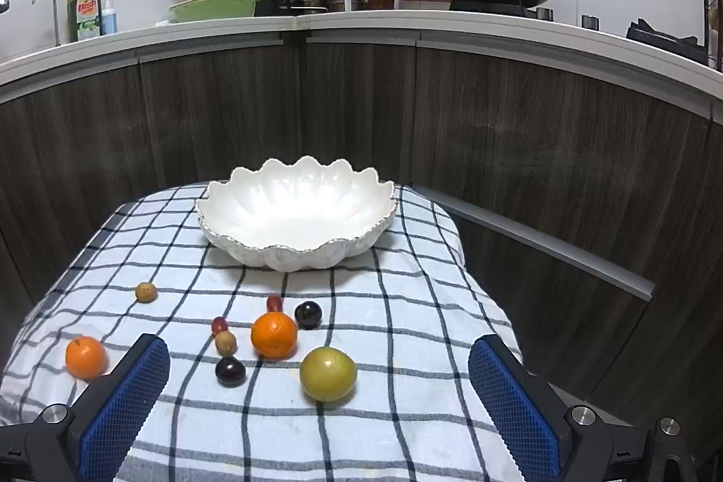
In the real world, how wide is the green fruit in centimetres? A rough figure will do. Leave out the unit. Answer: 5
What's the length of the vector from the green fruit at (328, 373) to the white scalloped bowl at (299, 216) in centimetres? A rough figure will do. Leave out the unit. Answer: 35
Which lies at the greater depth: the white scalloped bowl or the green fruit? Answer: white scalloped bowl
